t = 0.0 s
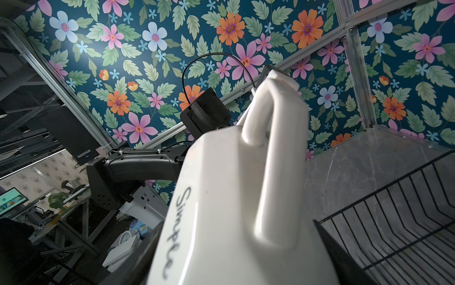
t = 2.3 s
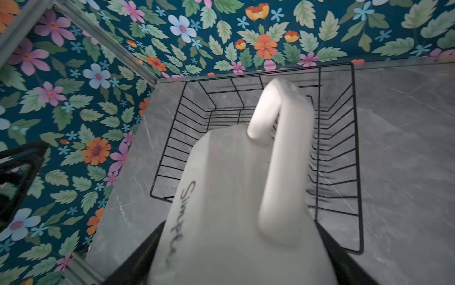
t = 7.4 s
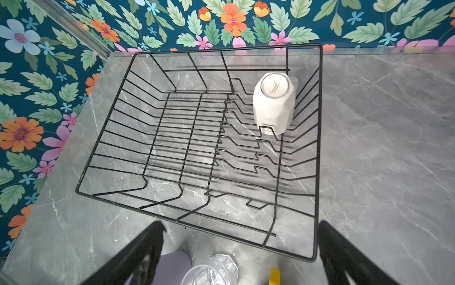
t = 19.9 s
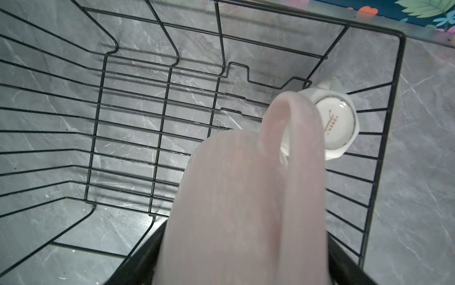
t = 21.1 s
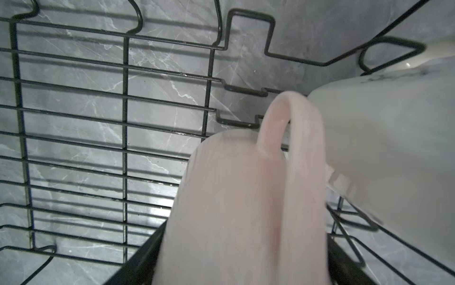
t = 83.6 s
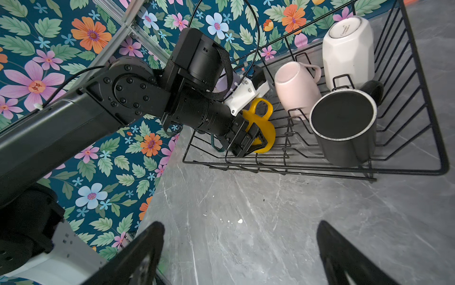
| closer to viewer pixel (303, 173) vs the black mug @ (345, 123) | The black mug @ (345, 123) |
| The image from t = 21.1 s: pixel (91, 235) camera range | 19.8 centimetres |
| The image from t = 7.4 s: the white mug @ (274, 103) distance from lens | 25.7 centimetres |
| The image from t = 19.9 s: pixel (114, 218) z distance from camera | 28.2 centimetres |
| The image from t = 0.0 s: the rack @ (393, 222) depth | 37.6 centimetres |
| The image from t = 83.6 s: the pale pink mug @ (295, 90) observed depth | 30.8 centimetres |
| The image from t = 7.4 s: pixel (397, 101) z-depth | 33.9 centimetres |
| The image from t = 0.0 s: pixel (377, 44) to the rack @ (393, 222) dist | 51.0 centimetres |
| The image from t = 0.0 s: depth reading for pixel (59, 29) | 55.5 centimetres |
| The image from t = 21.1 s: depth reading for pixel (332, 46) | 16.2 centimetres |
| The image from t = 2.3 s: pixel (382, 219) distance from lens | 32.0 centimetres |
